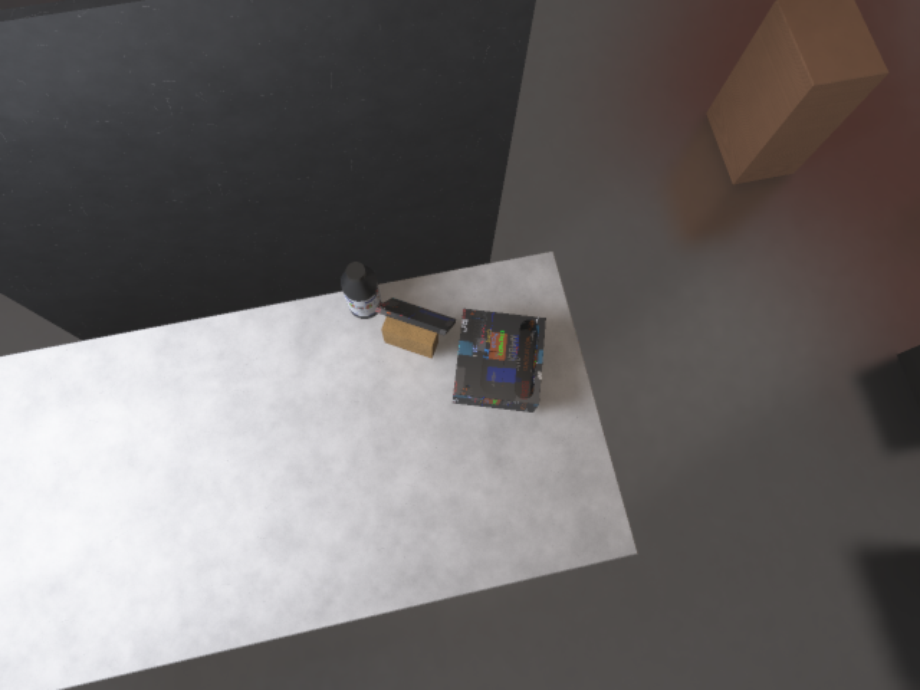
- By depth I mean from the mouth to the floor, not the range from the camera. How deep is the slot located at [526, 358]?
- 53 millimetres
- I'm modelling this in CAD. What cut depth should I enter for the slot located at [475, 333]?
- 4 millimetres
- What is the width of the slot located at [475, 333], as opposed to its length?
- 18 millimetres
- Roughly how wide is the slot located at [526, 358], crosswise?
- 32 millimetres
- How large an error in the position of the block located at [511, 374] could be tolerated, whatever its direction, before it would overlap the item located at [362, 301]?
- 145 millimetres
